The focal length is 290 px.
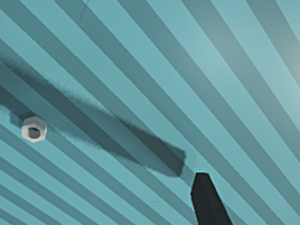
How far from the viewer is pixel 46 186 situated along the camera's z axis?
0.146 metres

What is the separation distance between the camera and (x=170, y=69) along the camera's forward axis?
113 mm

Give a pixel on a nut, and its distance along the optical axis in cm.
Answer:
[32,133], 12.2 cm

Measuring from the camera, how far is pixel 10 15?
0.092m

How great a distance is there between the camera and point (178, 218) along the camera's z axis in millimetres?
172

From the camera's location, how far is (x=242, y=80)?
0.395 ft

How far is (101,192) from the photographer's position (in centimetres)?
15.2

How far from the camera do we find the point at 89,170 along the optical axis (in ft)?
0.467
